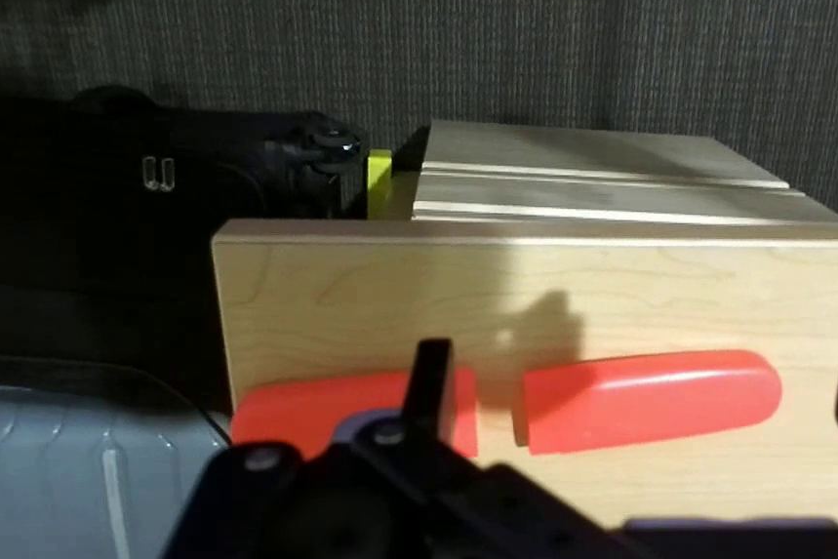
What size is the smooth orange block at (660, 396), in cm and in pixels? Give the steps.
True span ≈ 11.8 cm
Endpoints: (526, 413), (780, 382)
Span in pixels = √((780 − 526)² + (413 − 382)²) = 256 px
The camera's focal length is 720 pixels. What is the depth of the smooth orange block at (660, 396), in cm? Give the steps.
Depth = focal length × true span / span in pixels = 720 × 11.8 / 256 = 33.2 cm
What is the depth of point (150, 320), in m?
0.865
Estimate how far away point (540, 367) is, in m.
0.327
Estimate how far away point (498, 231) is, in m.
0.308
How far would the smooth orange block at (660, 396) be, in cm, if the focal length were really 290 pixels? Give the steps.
Depth = focal length × true span / span in pixels = 290 × 11.8 / 256 = 13.4 cm
